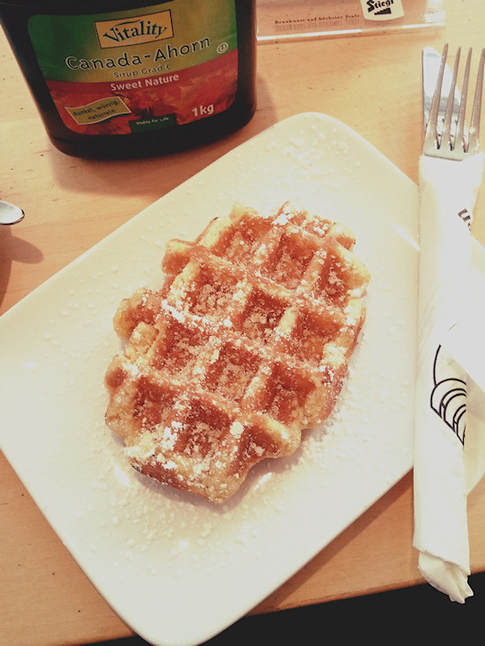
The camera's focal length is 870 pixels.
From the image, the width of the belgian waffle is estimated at 3.6 inches.
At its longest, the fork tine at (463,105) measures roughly 1.8 inches.
